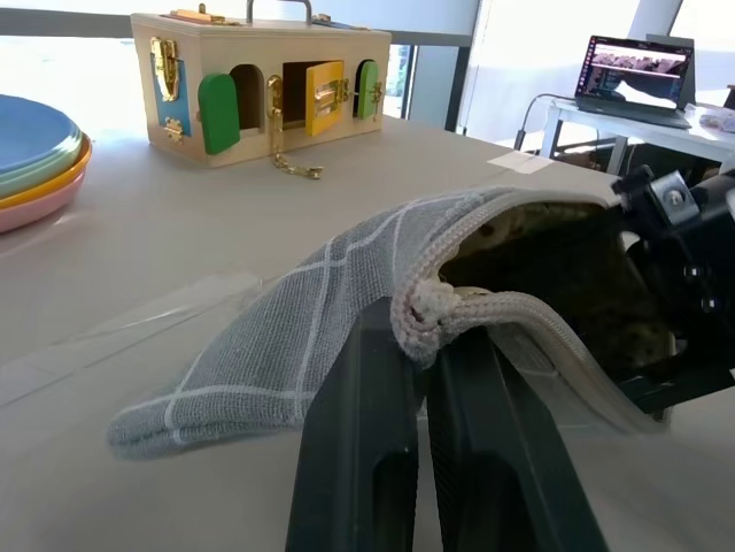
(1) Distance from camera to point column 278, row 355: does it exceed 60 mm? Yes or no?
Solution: yes
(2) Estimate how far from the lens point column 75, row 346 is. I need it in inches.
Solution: Depth: 9.0 in.
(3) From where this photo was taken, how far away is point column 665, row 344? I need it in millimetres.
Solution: 147 mm, roughly.
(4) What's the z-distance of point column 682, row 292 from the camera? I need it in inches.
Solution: 5.5 in or so.
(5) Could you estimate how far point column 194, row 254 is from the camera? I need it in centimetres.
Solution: Estimated at 31.9 cm.
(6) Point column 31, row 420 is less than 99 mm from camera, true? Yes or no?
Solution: no
